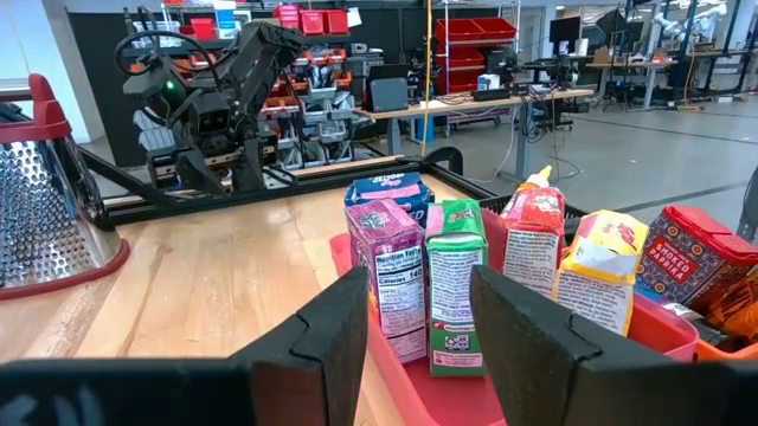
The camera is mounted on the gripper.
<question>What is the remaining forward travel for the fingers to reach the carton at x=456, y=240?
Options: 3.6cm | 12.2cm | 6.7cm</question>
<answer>12.2cm</answer>
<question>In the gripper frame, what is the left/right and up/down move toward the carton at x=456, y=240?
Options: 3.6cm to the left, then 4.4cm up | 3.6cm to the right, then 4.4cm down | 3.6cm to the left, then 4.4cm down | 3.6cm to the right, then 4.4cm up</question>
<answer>3.6cm to the right, then 4.4cm down</answer>
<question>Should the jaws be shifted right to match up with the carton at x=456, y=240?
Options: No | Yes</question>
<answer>Yes</answer>
